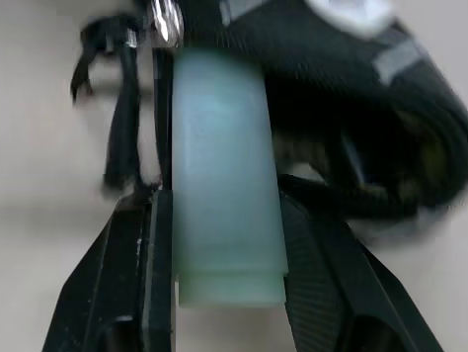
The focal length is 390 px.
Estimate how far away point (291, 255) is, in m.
0.076
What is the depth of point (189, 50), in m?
0.093
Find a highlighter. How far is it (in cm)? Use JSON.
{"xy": [224, 199], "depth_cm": 7.9}
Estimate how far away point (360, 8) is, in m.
0.093
